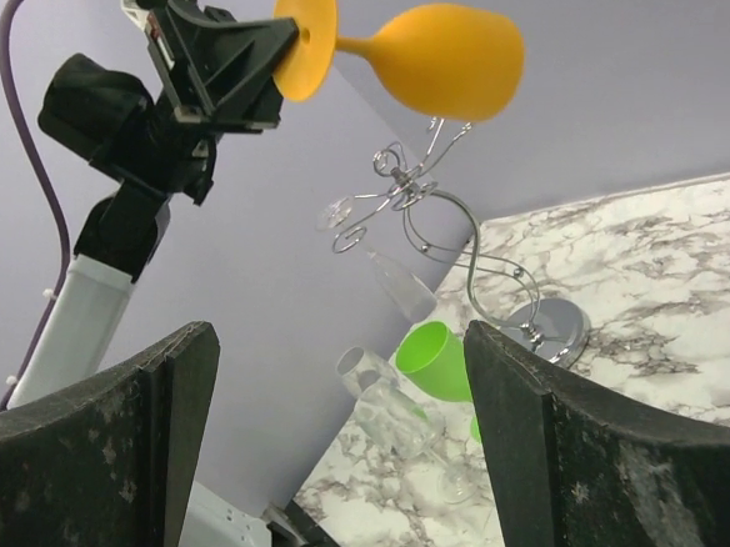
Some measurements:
Find the real distance, not the image one, between the spot at [86, 69] and the spot at [445, 533]. Give it in cm.
=> Just about 61.9 cm.
depth of the spot at [445, 533]
Give it in cm.
=> The depth is 60.2 cm.
Guess how far the spot at [635, 96] is from the lens. Give it in cm.
=> Roughly 70.0 cm from the viewpoint.
How far away does the spot at [388, 101] sit from the point where this was shot, in cm?
=> About 100.7 cm from the camera.
depth from camera for the spot at [381, 295]
Give it in cm.
=> 103.3 cm.
please estimate depth for the spot at [86, 69]
Give it in cm.
=> Roughly 37.5 cm.
Where along the depth axis is the spot at [273, 68], counting from the camera, in cm?
=> Somewhere near 31.1 cm.
Distance of the spot at [316, 312] from the lens, in cm?
=> Somewhere near 95.8 cm.
